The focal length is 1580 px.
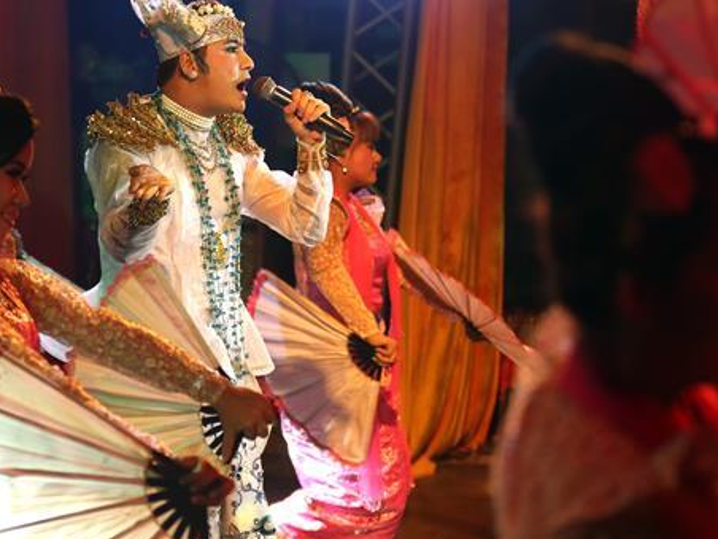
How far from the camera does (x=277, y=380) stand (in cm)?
482

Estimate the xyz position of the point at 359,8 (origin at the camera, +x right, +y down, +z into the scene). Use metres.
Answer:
(0.00, -1.42, 8.63)

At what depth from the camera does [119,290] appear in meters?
3.36

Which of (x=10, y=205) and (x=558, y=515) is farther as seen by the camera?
(x=10, y=205)

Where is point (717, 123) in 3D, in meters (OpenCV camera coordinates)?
(0.37, -0.15, 1.67)

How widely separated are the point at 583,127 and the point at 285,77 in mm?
7022

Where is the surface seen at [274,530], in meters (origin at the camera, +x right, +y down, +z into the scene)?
(-0.25, 0.76, 4.59)

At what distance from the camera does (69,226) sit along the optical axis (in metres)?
7.65

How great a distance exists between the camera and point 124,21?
8.83 metres

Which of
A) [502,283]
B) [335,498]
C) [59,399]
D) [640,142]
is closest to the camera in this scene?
[640,142]

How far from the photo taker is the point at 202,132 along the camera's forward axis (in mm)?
4331

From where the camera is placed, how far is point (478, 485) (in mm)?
7914

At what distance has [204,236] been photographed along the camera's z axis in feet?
13.9

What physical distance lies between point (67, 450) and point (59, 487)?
0.19ft

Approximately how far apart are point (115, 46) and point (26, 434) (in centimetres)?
660

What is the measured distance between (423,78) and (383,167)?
624mm

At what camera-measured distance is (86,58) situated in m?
8.70

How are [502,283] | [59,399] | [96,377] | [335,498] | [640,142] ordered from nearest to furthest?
1. [640,142]
2. [59,399]
3. [96,377]
4. [335,498]
5. [502,283]

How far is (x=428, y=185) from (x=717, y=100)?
22.4 ft

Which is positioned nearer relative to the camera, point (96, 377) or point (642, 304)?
point (642, 304)

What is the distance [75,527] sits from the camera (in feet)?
7.86

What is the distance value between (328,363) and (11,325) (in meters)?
2.26

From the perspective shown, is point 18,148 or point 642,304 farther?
point 18,148
